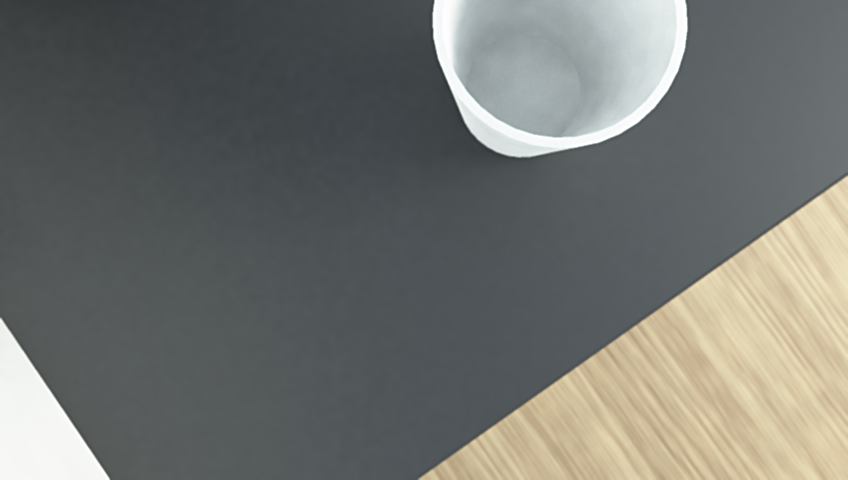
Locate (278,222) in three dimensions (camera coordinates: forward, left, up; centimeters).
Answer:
(37.3, 6.4, 0.8)

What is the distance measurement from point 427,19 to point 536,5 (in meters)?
0.055

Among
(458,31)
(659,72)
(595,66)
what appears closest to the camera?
(659,72)

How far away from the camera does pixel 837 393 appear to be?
104.1 centimetres

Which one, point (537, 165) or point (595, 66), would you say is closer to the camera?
point (595, 66)

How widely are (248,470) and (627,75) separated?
8.94 inches

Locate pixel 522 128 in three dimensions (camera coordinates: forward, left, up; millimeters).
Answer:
(370, -43, 49)

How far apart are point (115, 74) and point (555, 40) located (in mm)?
194

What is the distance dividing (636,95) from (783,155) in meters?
0.122

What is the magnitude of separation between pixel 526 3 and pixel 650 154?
0.290 feet

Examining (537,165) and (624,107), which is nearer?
(624,107)

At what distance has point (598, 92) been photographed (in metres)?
0.345

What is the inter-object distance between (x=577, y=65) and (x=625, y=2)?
0.216 ft

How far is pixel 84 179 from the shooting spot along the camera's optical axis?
1.226ft

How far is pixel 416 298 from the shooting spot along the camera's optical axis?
1.218 ft

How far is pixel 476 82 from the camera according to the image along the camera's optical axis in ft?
1.218

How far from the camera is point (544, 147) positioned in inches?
10.83

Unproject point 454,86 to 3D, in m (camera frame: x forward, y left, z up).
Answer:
(0.269, -0.010, 0.049)

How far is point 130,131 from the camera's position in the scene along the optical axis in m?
0.375

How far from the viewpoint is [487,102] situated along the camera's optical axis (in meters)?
0.371

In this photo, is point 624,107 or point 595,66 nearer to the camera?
point 624,107

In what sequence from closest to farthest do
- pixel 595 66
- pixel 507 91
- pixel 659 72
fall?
pixel 659 72
pixel 595 66
pixel 507 91

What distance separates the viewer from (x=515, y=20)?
0.356 metres
